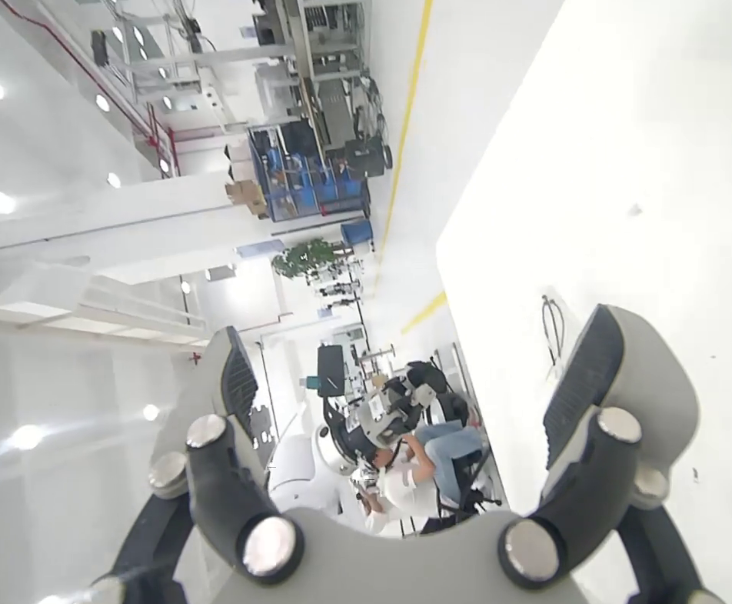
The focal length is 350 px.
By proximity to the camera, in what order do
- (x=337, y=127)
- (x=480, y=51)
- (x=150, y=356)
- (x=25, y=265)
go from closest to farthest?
(x=480, y=51) < (x=337, y=127) < (x=25, y=265) < (x=150, y=356)

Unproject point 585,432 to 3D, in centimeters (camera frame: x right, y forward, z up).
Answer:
(4.8, 6.9, -2.8)

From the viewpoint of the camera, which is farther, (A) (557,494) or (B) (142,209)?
(B) (142,209)

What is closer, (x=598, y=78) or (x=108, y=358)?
(x=598, y=78)

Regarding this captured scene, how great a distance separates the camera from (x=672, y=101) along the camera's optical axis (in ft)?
0.641

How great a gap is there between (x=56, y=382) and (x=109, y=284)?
1.482 meters

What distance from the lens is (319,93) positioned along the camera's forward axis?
4.004 metres

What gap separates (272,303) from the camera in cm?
720.6

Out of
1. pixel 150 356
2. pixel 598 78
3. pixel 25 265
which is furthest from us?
pixel 150 356

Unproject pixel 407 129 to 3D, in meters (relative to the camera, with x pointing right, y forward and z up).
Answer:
(0.387, 2.964, 1.500)

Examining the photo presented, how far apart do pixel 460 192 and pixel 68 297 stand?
5.122 meters

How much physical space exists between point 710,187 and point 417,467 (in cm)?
235.3

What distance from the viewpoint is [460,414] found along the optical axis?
2960mm

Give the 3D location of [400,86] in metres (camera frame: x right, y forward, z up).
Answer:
(0.311, 2.880, 1.816)

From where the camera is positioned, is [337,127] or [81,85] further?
[81,85]

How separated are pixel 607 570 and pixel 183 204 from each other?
605.3cm

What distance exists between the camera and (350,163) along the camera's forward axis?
3.968 metres

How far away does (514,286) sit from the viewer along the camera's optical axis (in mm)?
447

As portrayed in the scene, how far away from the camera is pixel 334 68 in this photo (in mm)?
3907

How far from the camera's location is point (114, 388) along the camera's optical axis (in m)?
5.667

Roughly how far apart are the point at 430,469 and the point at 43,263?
533.6cm

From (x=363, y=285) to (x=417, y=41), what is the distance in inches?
195.57

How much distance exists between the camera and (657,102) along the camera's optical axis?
20.5 cm
